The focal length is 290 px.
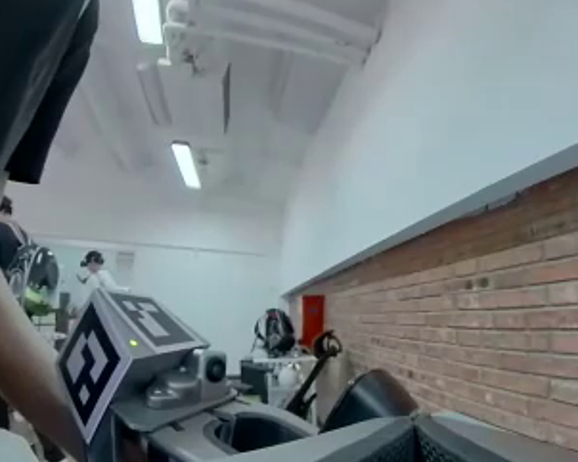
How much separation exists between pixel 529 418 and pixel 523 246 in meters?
0.45

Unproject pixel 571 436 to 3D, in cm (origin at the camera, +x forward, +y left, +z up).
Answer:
(31.6, -55.0, -44.1)

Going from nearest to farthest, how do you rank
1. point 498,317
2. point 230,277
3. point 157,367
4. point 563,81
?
point 157,367, point 563,81, point 498,317, point 230,277

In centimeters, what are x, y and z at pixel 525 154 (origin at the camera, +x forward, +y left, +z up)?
(46.0, -46.2, 18.2)

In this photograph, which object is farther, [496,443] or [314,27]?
[314,27]

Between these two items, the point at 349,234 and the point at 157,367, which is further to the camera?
the point at 349,234

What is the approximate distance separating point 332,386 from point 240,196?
320.2cm

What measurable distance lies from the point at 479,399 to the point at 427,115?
0.94 metres

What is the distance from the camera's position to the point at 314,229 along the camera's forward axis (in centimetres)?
241.2

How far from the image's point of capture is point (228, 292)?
4318 mm

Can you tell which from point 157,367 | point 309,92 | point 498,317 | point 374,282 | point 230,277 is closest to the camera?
point 157,367

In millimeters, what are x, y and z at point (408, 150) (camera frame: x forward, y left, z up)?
(988, -409, 304)

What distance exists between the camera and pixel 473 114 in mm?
645

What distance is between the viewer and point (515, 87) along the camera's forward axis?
500mm

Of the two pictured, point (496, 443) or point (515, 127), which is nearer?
point (496, 443)

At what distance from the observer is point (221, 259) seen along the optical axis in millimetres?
4403

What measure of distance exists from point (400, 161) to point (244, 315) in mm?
3705

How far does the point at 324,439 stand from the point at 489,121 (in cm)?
76.4

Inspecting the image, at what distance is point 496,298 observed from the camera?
0.62m

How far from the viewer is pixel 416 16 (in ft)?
3.56

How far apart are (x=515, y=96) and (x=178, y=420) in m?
0.77

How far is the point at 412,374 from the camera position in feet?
3.31

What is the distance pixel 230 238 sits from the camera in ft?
14.72
